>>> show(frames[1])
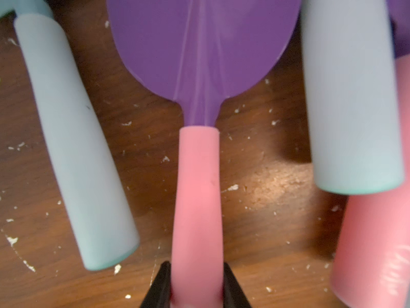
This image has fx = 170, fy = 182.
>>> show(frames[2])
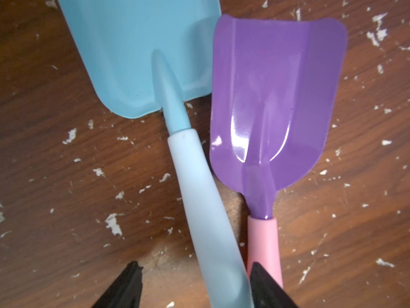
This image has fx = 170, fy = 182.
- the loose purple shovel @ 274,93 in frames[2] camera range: 10.7 cm
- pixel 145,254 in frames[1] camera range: 10.6 cm
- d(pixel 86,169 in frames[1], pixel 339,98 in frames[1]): 10.1 cm
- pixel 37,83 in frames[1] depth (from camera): 6.8 cm
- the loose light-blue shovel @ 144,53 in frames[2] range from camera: 9.8 cm
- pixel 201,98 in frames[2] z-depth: 10.9 cm
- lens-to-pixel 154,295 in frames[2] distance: 11.2 cm
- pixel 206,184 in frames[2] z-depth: 9.3 cm
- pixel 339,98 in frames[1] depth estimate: 6.6 cm
